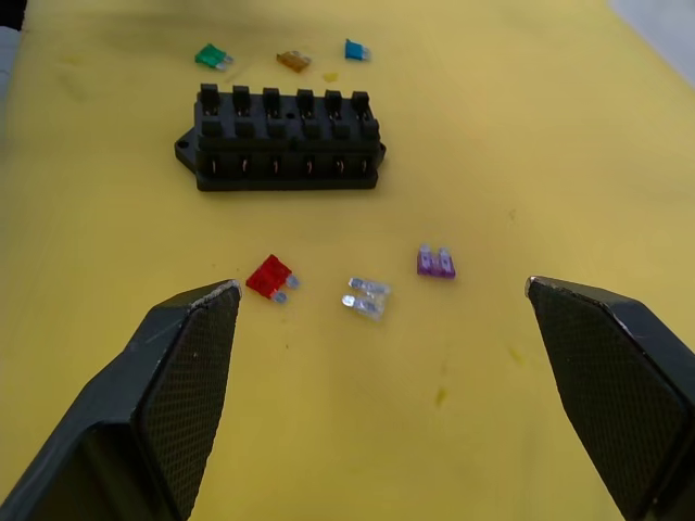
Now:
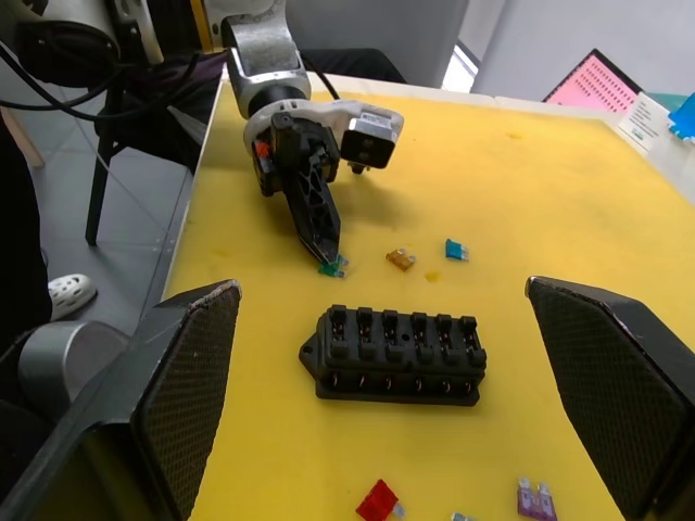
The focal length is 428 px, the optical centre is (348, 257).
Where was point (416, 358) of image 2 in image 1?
[302, 133]
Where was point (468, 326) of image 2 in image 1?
[360, 101]
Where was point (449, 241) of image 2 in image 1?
[348, 42]
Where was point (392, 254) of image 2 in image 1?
[284, 55]
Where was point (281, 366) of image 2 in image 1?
[157, 166]
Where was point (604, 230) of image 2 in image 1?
[517, 30]
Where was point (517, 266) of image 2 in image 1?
[421, 62]
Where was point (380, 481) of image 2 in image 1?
[271, 256]
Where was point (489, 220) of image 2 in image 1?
[394, 23]
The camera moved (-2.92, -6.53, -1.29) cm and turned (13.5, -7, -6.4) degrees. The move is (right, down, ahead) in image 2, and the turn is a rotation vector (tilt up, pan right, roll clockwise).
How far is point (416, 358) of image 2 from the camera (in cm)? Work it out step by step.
Same point in image 1: (302, 133)
Lens distortion: small
Corrected for the turn = (302, 133) rotated by (-13.5, 7, 6.4) degrees = (363, 236)
Parallax in y = 236 − 358 = -122 px
Pixels from centre = 236 − 257 = -21 px
Depth = (focal length × move down − pixels from centre × move ahead) / parallax = (428 × (-6.53) − (-21) × (-1.29)) / (-122) = (-2794.84 − 27.09) / (-122) = -2821.93 / (-122) = 23.1 cm
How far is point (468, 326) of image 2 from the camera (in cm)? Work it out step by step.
Same point in image 1: (360, 101)
Lens distortion: small
Corrected for the turn = (360, 101) rotated by (-13.5, 7, 6.4) degrees = (422, 212)
Parallax in y = 212 − 326 = -114 px
Pixels from centre = 212 − 257 = -45 px
Depth = (focal length × move down − pixels from centre × move ahead) / parallax = (428 × (-6.53) − (-45) × (-1.29)) / (-114) = (-2794.84 − 58.05) / (-114) = -2852.89 / (-114) = 25.0 cm
